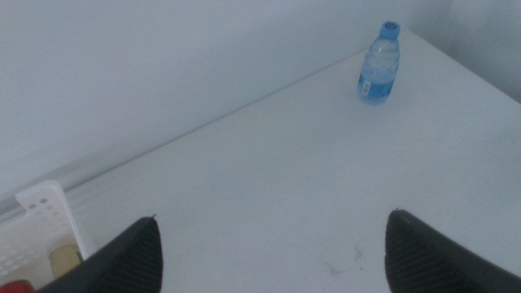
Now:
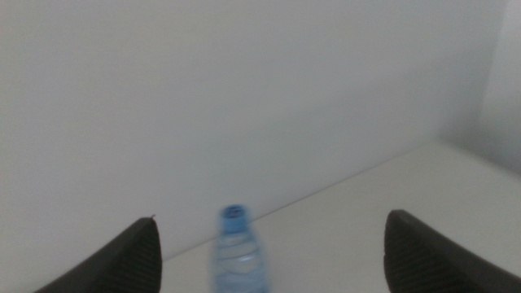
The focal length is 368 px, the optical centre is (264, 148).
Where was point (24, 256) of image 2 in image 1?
[77, 140]
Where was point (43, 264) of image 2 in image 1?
[91, 145]
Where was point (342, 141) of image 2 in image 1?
[325, 41]
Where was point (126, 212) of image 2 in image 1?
[151, 105]
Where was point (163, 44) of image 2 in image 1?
out of view
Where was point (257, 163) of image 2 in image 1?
[253, 63]
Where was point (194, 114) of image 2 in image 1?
[203, 25]
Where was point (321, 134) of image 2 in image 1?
[307, 36]
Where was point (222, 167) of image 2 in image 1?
[225, 67]
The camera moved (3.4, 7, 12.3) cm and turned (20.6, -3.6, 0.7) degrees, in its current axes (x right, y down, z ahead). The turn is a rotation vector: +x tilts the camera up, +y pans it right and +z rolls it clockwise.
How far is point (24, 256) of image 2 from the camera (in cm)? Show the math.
Same point in image 1: (77, 140)
Lens distortion: small
Without the rotation = (77, 140) rotated by (-20.6, 3.6, -0.7) degrees = (96, 278)
Parallax in x = 96 - 24 = 72 px
Pixels from centre = 96 - 264 = -168 px
Depth = (focal length * move right - pixels from centre * move ahead) / parallax = (368 * 3.4 - (-168) * 12.3) / 72 = (1251.2 - (-2066.4)) / 72 = 3317.6 / 72 = 46.1 cm
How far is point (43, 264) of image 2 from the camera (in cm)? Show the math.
Same point in image 1: (91, 145)
Lens distortion: small
Without the rotation = (91, 145) rotated by (-20.6, 3.6, -0.7) degrees = (109, 283)
Parallax in x = 109 - 43 = 66 px
Pixels from centre = 109 - 264 = -155 px
Depth = (focal length * move right - pixels from centre * move ahead) / parallax = (368 * 3.4 - (-155) * 12.3) / 66 = (1251.2 - (-1906.5)) / 66 = 3157.7 / 66 = 47.8 cm
